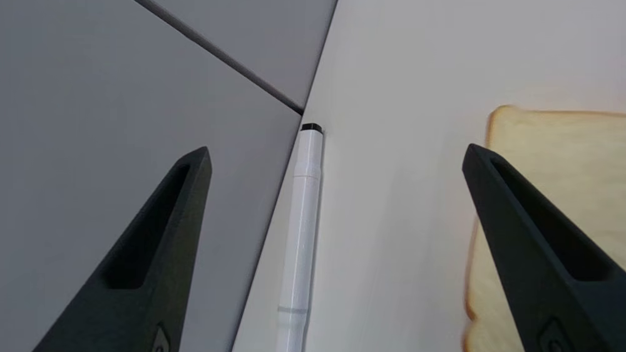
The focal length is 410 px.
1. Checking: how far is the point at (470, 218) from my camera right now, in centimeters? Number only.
21
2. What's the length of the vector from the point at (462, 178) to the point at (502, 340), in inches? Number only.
3
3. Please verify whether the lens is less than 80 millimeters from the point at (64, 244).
Nope.
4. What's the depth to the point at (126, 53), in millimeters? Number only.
192
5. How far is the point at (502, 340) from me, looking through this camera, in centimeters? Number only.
17
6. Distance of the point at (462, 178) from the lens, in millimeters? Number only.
220
